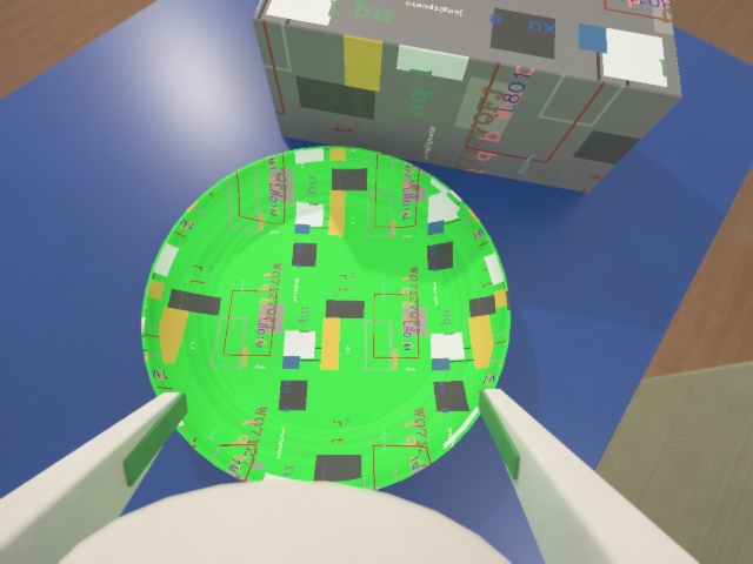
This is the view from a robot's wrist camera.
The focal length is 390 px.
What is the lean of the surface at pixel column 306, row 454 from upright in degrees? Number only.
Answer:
55
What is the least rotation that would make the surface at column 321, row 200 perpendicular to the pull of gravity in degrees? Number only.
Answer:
30
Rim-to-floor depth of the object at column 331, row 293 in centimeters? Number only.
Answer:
2.6
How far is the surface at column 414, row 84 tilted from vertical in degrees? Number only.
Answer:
0
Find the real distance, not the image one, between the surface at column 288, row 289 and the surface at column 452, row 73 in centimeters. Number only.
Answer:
16.7
